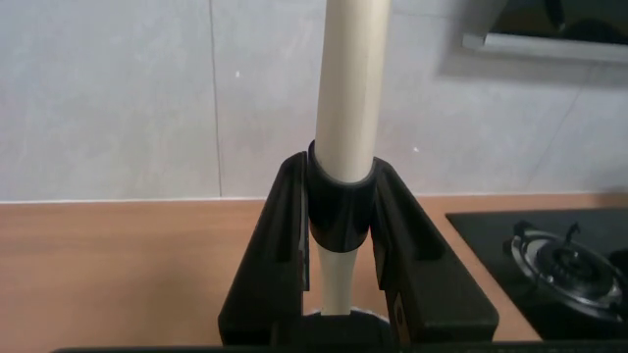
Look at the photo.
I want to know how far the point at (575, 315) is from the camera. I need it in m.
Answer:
0.541m.
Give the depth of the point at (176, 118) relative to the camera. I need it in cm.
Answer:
55.5cm.
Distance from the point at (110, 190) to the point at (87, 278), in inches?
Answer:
8.0in.
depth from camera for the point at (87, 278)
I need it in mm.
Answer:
465mm.
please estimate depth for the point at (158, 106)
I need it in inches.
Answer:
21.1in.
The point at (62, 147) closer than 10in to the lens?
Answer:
No.
